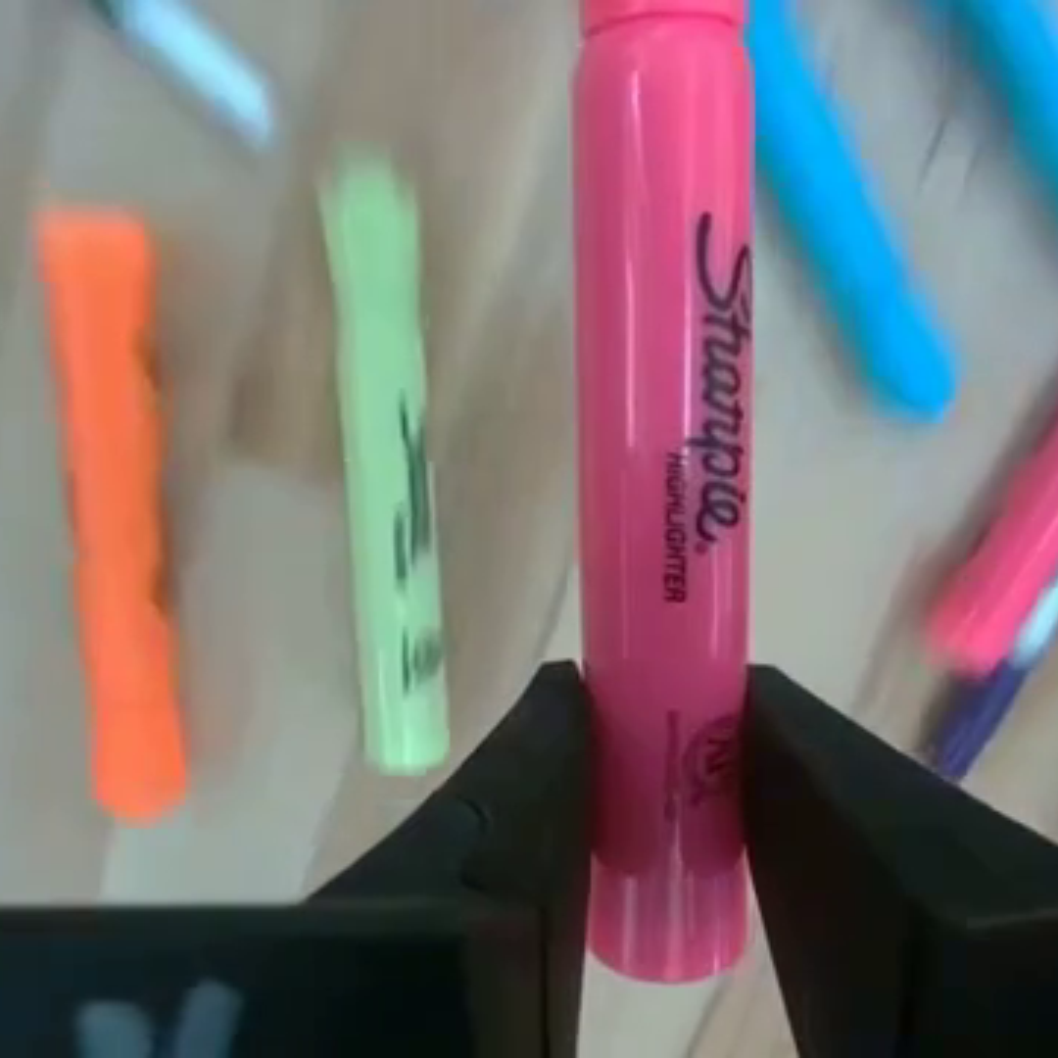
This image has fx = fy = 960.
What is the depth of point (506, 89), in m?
0.182
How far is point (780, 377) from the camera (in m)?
0.206
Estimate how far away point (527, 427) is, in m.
0.201
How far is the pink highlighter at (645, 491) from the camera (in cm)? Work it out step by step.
Actual span ≈ 1.6 cm
Edges: (580, 492), (748, 490)
Span in the image = sqrt((748 - 580)^2 + (492 - 490)^2) = 168 px
Distance = focal length * actual span / span in the image = 960 * 1.6 / 168 = 9.1 cm
